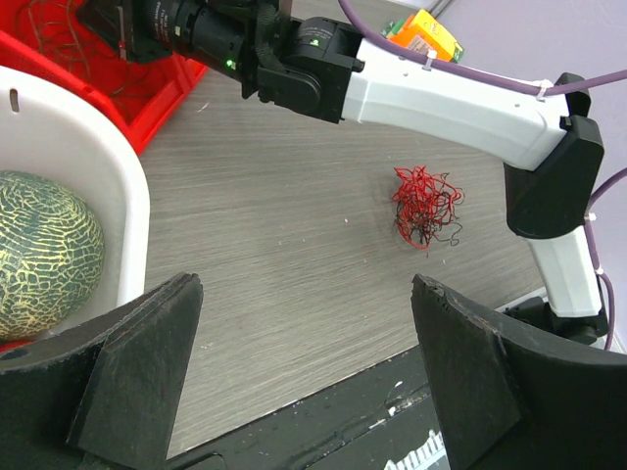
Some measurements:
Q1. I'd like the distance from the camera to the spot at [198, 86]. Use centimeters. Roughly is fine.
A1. 50 cm

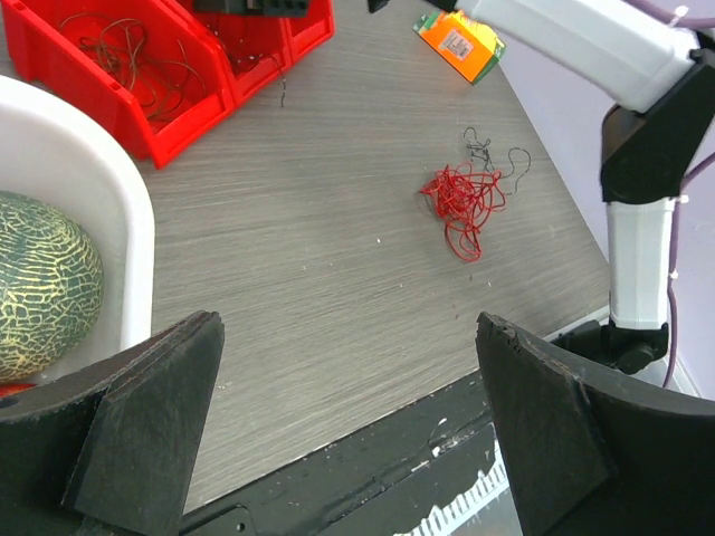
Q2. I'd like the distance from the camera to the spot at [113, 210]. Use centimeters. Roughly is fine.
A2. 27 cm

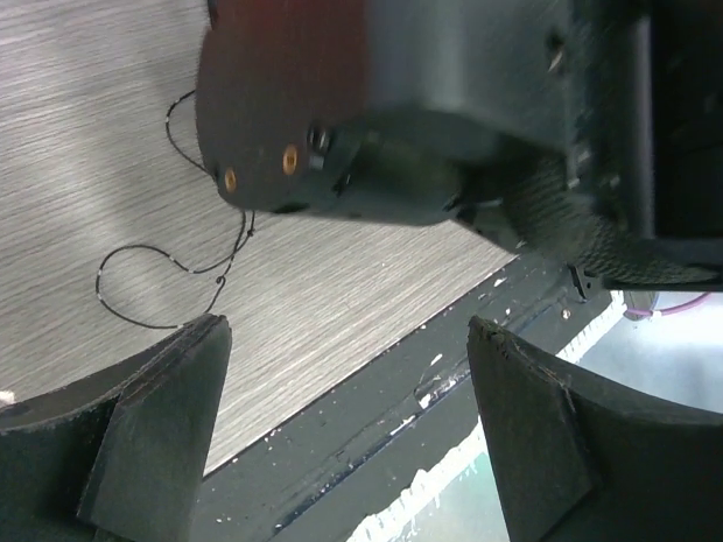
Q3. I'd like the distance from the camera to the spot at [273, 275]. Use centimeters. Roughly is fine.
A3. 30 cm

